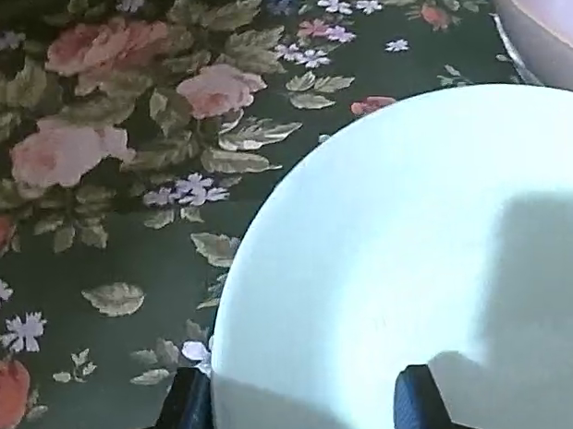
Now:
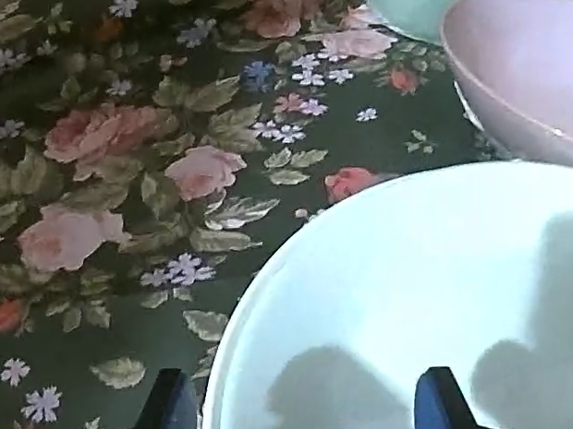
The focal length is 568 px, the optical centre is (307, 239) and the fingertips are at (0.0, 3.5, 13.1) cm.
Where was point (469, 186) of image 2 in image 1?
[508, 108]
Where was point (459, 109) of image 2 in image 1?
[497, 46]
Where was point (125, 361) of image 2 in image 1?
[121, 286]
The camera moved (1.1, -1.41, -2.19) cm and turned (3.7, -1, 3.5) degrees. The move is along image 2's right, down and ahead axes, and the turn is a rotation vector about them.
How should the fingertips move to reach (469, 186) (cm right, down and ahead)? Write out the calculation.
Same point in image 1: (508, 108)
Lens distortion: too large to triangulate
Depth by eye ≈ 18.3 cm
Right of the camera ≈ 5.4 cm
Down from the camera ≈ -1.7 cm
From the fingertips = (right, down, depth) − fingertips = (5.4, -1.7, 18.3) − (0.0, 3.5, 13.1) = (5.4, -5.2, 5.2) cm
If I closed now, would that point be between the fingertips? no
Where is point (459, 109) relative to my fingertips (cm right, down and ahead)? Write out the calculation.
Same point in image 1: (497, 46)
Lens distortion: too large to triangulate
Depth by eye ≈ 28.8 cm
Right of the camera ≈ 8.1 cm
Down from the camera ≈ -6.9 cm
From the fingertips = (right, down, depth) − fingertips = (8.1, -6.9, 28.8) − (0.0, 3.5, 13.1) = (8.1, -10.4, 15.7) cm
If I closed now, would that point be between the fingertips? no
